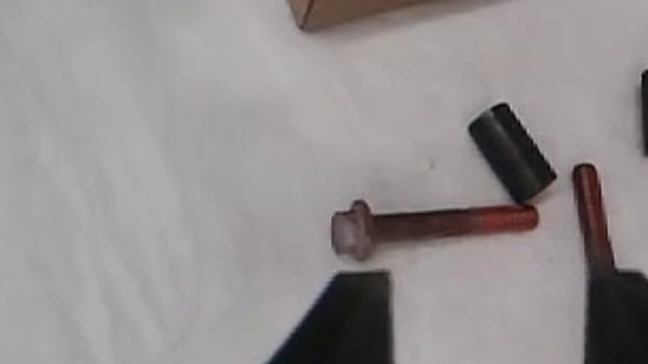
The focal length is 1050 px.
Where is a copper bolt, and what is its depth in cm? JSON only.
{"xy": [360, 230], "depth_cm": 33.8}
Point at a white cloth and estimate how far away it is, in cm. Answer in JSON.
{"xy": [81, 152], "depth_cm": 33.7}
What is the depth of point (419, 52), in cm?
39.1
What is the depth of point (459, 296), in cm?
35.6
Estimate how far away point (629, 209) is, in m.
0.391
